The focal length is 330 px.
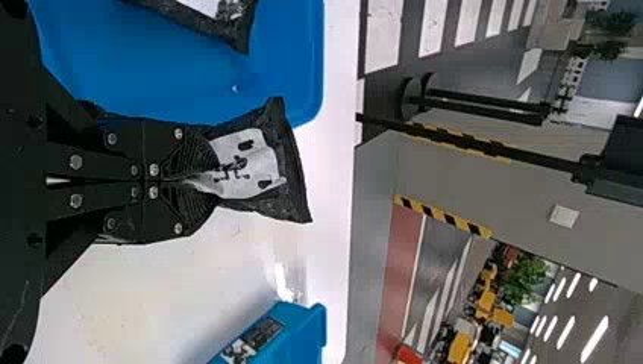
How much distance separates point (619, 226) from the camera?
188.0 centimetres

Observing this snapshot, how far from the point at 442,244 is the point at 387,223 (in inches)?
94.70

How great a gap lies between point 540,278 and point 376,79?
10399 mm

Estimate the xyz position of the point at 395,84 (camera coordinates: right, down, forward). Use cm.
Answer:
(50.4, -66.6, 225.7)

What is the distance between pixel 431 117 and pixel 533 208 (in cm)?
97.4

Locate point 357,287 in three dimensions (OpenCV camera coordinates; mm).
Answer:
(311, 941, 2888)

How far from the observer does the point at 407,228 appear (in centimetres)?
340.5

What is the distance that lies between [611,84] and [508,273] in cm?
598.9

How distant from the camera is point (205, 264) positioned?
40.2 centimetres

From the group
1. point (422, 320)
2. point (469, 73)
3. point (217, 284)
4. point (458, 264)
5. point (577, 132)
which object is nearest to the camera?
point (217, 284)

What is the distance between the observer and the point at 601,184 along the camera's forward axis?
1.311 m

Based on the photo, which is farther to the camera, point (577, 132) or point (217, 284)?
point (577, 132)

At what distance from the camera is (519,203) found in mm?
2188

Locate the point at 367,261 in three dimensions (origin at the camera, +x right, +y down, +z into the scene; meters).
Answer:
(0.403, 0.711, 2.885)

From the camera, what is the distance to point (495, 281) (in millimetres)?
9854

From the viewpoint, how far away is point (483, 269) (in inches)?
390.50

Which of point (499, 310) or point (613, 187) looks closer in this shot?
point (613, 187)

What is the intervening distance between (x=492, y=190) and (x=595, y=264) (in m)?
0.739

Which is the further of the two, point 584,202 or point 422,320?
point 422,320

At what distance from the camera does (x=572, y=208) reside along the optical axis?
1996 mm

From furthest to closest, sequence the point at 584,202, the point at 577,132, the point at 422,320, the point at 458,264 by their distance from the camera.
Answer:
1. the point at 458,264
2. the point at 422,320
3. the point at 577,132
4. the point at 584,202

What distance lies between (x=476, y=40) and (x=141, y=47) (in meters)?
3.780

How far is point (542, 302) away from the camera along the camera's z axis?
9555mm
